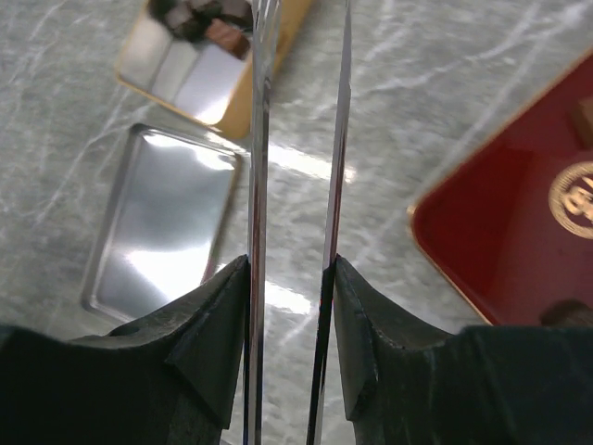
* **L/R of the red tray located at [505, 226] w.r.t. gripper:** Right
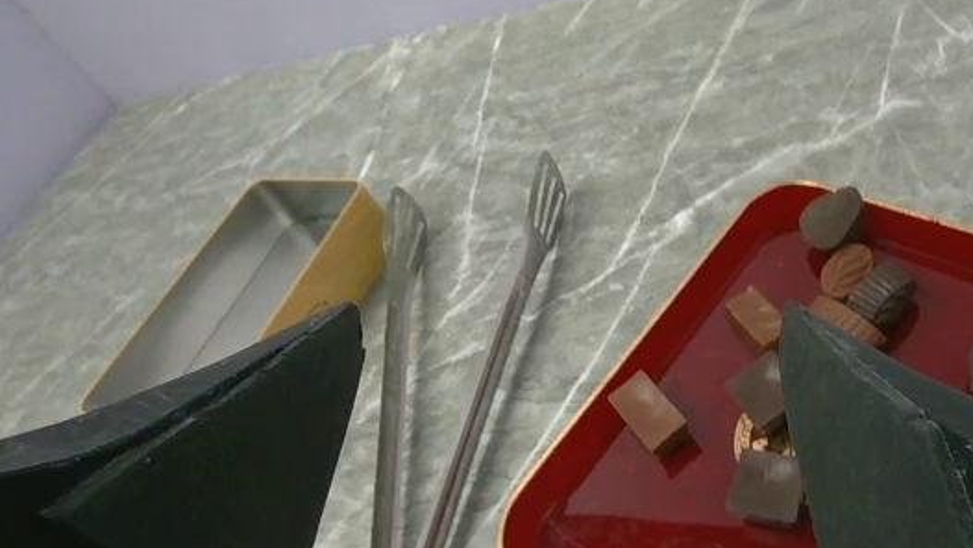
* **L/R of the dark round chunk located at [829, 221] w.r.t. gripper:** Right
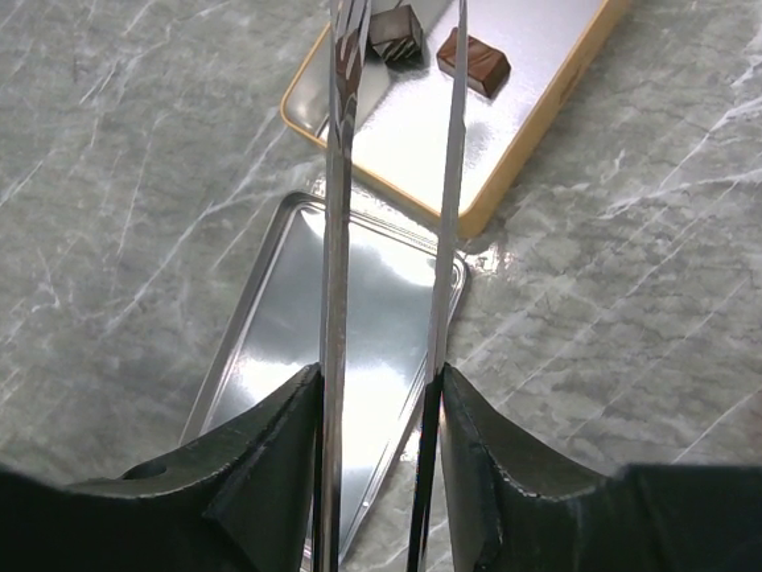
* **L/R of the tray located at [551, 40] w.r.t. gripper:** Right
